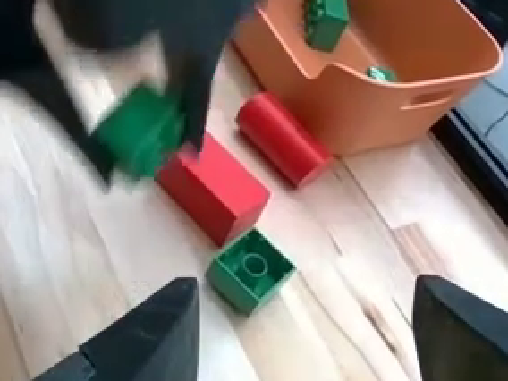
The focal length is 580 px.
the green block at pixel (x=249, y=270) real width: 3.6 cm
